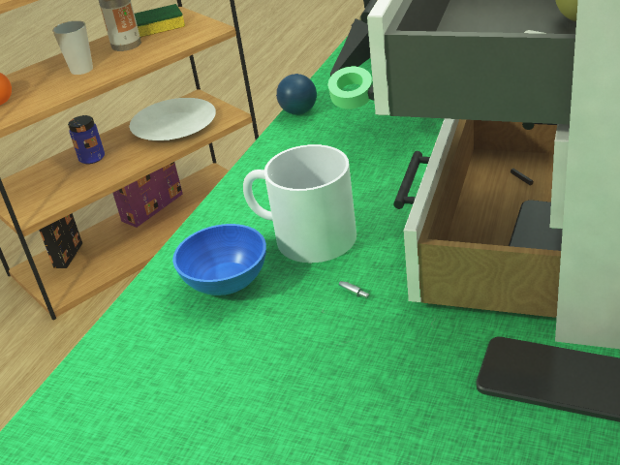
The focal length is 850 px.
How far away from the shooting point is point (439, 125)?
3.725 ft

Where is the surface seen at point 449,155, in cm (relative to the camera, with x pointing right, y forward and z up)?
(14.9, 91.1, 8.3)

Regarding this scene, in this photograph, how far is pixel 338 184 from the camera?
2.907ft

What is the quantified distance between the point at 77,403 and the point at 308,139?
49.4 centimetres

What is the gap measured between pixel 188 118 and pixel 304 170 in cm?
123.4

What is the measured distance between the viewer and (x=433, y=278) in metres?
0.814

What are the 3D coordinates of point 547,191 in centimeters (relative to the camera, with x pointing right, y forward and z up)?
(27.0, 95.8, 4.7)

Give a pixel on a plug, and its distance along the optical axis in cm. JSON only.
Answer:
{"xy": [353, 289], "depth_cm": 87.2}

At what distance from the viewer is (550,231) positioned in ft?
2.905

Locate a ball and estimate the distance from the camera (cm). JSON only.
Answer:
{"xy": [296, 94], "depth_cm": 116.7}

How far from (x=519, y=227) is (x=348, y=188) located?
0.612 feet

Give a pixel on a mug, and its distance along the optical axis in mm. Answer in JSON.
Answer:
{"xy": [309, 211], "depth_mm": 889}

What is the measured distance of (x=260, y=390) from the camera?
2.578ft

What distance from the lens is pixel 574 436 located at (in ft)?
2.294

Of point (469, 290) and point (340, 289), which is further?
point (340, 289)

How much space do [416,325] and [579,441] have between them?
19.8cm

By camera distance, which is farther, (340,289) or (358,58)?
(358,58)

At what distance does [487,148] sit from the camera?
3.421ft

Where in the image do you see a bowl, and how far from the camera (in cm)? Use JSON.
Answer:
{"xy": [221, 259], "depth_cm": 94.2}

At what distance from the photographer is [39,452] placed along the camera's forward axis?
2.491 feet
